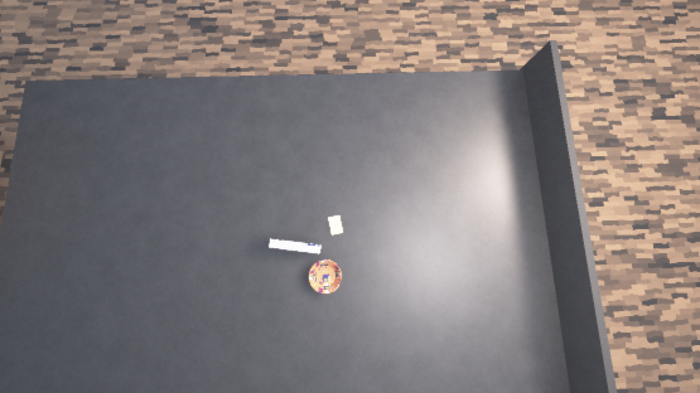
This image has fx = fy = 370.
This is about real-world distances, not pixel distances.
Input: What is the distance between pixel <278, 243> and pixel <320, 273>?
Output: 6.4 in
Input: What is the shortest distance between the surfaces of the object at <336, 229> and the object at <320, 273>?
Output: 3.0 in
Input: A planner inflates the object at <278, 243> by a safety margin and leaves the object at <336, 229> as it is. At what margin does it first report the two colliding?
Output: 1.7 in
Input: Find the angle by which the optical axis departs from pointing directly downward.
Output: 7°
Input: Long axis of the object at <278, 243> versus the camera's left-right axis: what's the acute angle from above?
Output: 7°
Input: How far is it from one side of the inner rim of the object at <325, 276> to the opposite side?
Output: 3.6 in
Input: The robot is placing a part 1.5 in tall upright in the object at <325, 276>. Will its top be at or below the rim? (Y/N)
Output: N
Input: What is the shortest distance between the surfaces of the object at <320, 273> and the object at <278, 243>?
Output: 0.8 in
